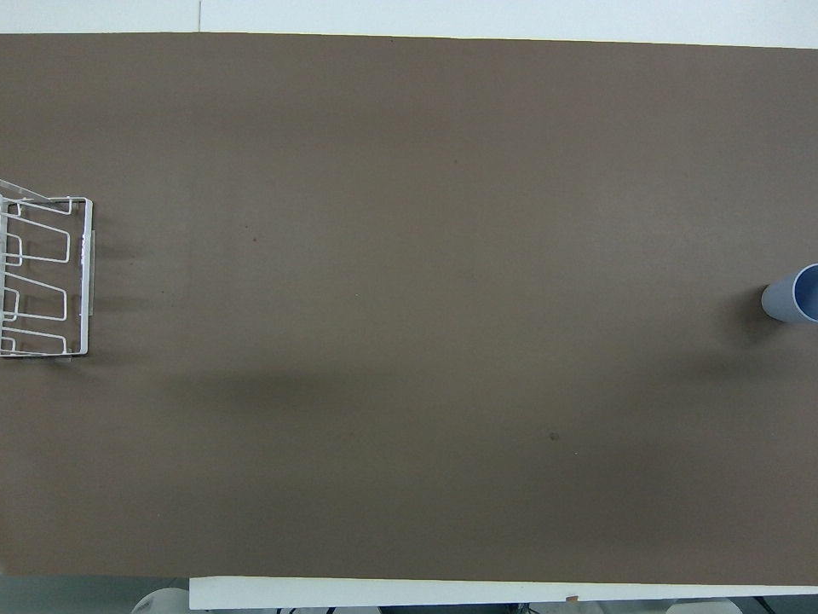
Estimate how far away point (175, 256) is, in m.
0.849
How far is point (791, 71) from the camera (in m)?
0.884
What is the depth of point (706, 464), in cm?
83.8
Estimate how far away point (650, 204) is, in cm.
87.0
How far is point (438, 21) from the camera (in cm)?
89.2
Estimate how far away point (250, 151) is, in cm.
87.4
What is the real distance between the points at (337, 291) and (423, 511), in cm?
33.9
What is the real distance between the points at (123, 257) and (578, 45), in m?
0.750
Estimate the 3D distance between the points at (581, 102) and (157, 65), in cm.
64.8
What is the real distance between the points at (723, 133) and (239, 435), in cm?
84.9
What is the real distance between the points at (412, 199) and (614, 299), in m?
0.334
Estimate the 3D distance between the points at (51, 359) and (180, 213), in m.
0.279
